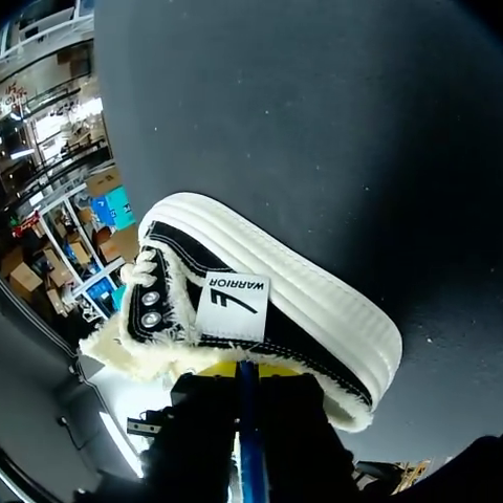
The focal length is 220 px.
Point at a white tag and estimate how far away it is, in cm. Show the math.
Position in the image: (235, 299)
Edge pixels: (200, 301), (266, 309)
Apparent size = √((266 - 200)² + (309 - 301)²) = 66 px
Actual size ≈ 3.2 cm
Distance = focal length × actual size / apparent size = 220 × 3.2 / 66 = 10.7 cm
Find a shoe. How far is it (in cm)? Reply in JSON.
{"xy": [179, 233], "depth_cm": 14.9}
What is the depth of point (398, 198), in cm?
6.5
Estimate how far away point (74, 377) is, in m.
2.561
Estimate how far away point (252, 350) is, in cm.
9.0
